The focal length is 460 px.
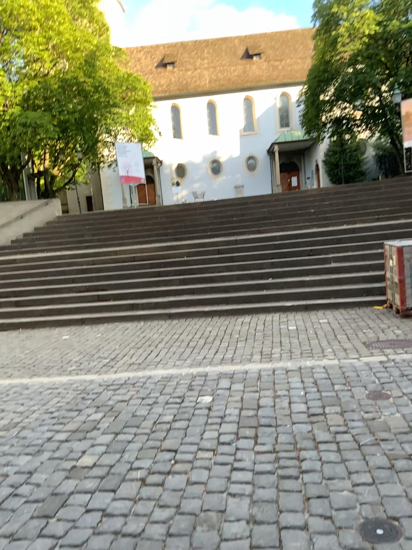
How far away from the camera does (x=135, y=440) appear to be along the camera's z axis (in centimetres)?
319

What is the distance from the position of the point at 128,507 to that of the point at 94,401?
1.93 meters

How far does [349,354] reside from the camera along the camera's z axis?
4.84 meters

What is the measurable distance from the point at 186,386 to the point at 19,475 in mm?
1842

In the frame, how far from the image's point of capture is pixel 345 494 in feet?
7.45

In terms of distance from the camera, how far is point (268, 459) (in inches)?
107

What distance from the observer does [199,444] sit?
3.02 metres

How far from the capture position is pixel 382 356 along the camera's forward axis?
15.3ft

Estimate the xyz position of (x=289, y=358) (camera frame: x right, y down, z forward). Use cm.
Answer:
(91, 97, 491)

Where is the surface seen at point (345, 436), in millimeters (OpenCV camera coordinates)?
(915, 1089, 2973)

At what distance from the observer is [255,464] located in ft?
8.81

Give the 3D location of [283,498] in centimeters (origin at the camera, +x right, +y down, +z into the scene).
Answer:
(39, 115, 229)

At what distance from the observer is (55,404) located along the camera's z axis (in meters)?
4.20

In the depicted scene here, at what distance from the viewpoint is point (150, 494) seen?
2445 mm

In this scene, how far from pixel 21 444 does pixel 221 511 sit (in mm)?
1783
